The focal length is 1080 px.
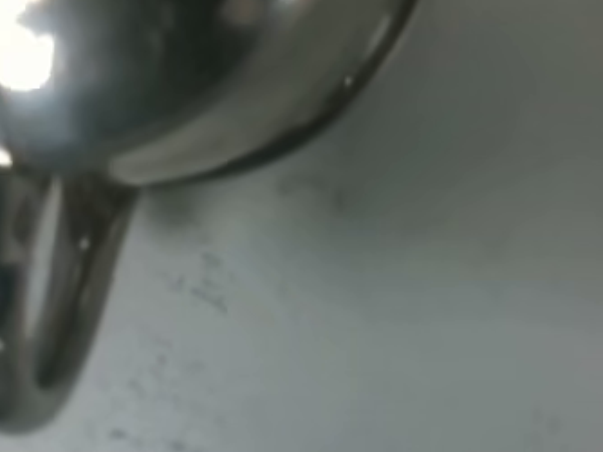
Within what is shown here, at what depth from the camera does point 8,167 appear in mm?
100

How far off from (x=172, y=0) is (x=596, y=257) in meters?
0.11

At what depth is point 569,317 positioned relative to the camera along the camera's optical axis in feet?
0.63

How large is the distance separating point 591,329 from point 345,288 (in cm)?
4.3

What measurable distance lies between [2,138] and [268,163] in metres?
0.10

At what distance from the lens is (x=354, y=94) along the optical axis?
0.19 m

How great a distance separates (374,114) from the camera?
19.0 cm

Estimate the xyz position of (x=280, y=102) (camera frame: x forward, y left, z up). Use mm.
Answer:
(134, 3, 15)

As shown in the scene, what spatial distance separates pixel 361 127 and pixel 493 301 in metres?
0.04

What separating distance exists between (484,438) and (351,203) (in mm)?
49

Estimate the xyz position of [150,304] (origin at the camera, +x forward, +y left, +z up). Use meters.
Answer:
(0.197, 0.028, -0.014)

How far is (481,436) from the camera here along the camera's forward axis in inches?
7.74

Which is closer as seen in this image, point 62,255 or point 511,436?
point 62,255

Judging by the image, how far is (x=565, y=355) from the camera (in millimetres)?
194

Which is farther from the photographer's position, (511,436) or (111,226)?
(511,436)

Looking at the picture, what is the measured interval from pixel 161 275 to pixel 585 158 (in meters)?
0.08

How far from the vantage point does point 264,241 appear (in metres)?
0.19

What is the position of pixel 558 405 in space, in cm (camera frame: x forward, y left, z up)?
(19.5, -4.5, -3.2)

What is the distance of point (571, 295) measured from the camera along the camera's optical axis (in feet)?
0.63

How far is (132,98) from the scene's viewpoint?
10.3 cm
